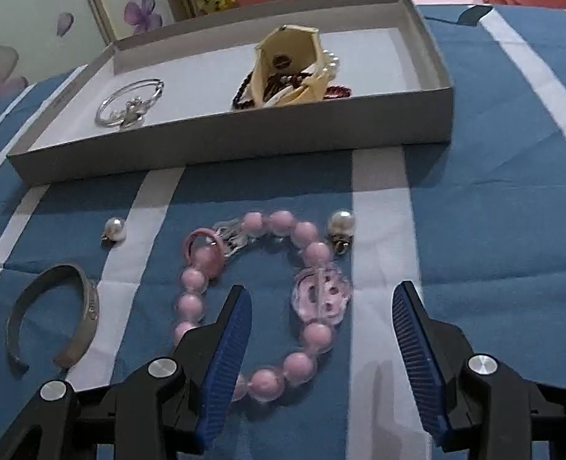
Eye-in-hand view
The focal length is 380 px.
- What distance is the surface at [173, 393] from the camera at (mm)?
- Around 76 mm.
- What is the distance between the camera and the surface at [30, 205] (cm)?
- Around 25.5 cm.
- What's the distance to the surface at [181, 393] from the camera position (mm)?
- Around 76 mm.
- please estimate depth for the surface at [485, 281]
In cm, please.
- Around 13.8 cm.
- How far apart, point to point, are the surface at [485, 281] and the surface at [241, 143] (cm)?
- Around 14.5 cm.
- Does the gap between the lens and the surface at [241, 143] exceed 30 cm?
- No.
